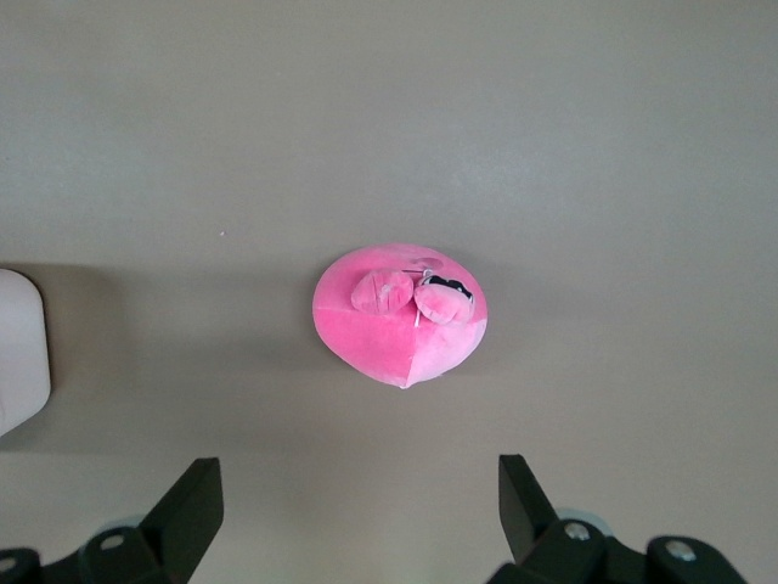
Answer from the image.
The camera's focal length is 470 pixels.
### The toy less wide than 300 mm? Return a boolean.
true

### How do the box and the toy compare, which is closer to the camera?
the toy

